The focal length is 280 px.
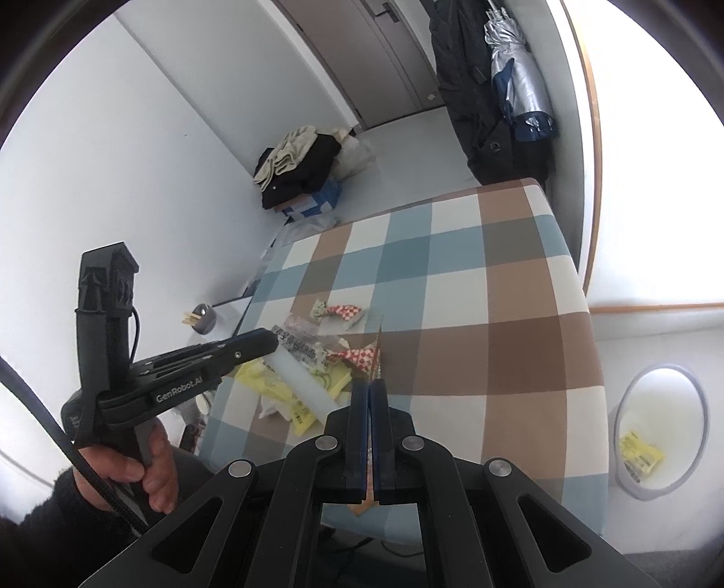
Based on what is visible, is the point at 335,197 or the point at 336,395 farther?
the point at 335,197

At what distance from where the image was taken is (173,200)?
0.922m

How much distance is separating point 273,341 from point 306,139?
136.6cm

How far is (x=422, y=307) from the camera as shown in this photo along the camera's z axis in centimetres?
27.0

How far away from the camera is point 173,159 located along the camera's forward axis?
34.76 inches

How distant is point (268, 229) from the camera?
139.4cm

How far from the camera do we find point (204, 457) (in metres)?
0.295

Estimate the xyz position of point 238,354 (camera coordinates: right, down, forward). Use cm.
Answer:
(-9.2, 2.9, 18.1)

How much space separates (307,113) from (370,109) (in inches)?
27.70

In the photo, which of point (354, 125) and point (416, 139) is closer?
point (416, 139)

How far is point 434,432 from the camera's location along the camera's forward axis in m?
0.198

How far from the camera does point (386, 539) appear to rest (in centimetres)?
16.4

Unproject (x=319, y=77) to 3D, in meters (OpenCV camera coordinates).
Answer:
(-0.433, -2.090, 1.774)

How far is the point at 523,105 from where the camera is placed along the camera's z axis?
10.22 inches

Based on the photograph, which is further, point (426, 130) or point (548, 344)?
point (426, 130)

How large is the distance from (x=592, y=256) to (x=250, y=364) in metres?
0.515

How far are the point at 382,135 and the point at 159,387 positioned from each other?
7.701 ft

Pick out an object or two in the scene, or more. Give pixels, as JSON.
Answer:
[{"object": "white bin", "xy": [625, 480]}]
